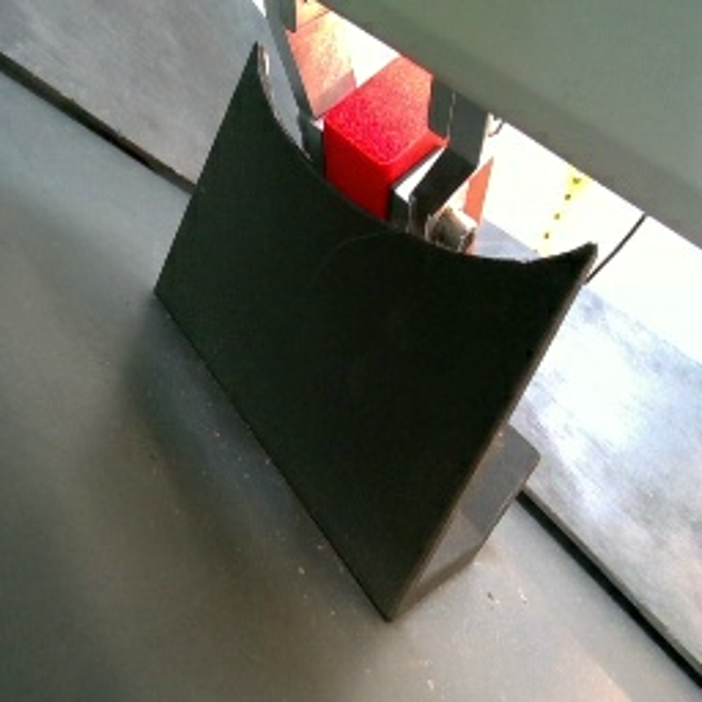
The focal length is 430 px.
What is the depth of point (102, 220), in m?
0.175
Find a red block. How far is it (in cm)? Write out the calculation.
Pixel: (379, 132)
Edges: (344, 101), (418, 158)
Size in the image = √((418 - 344)² + (158 - 101)²) = 93 px
Physical size ≈ 2.6 cm
Distance from the camera = focal length × physical size / size in the image = 430 × 2.6 / 93 = 12.0 cm
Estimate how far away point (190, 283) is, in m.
0.148
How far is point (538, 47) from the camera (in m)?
0.063
